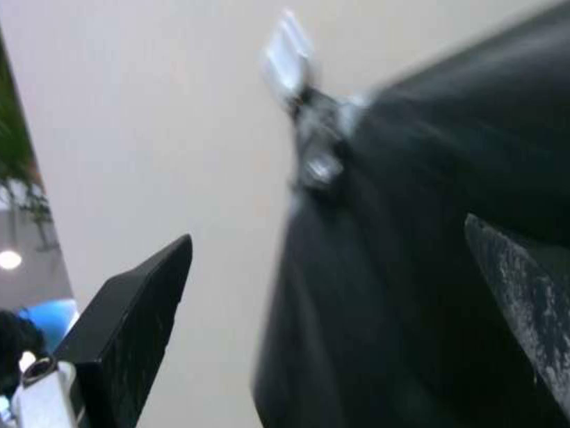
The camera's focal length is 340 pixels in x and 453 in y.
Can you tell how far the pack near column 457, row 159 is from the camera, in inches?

6.5

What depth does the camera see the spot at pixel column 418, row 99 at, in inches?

7.0

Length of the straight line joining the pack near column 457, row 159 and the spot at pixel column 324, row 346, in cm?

12.3

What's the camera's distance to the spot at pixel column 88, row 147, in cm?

56.4

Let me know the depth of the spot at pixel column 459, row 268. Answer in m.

0.167

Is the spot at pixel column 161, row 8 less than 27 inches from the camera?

yes

